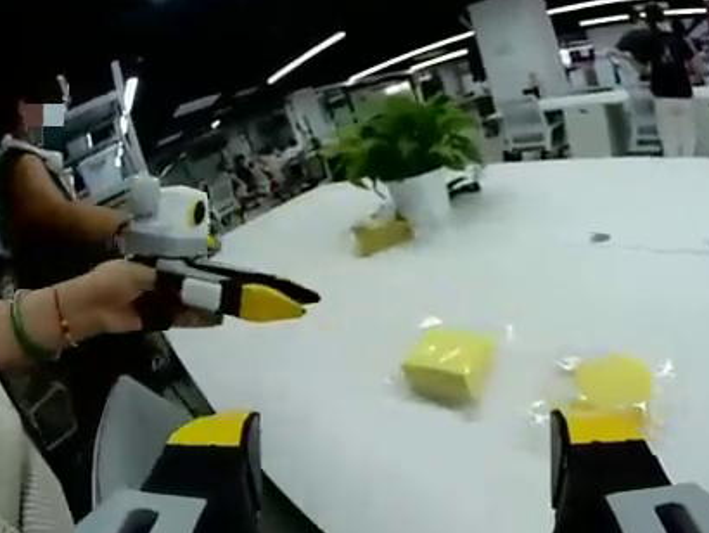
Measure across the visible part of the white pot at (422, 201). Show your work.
Physical size ≈ 12.5 cm
Edges: (396, 209), (446, 196)
Size in the image = √((446 - 396)² + (209 - 196)²) = 52 px
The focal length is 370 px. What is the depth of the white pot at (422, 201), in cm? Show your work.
Depth = focal length × physical size / size in the image = 370 × 12.5 / 52 = 88.9 cm
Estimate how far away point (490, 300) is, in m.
0.518
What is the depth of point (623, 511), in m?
0.046
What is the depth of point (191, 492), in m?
0.061
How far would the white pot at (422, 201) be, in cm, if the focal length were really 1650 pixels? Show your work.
Depth = focal length × physical size / size in the image = 1650 × 12.5 / 52 = 396.6 cm
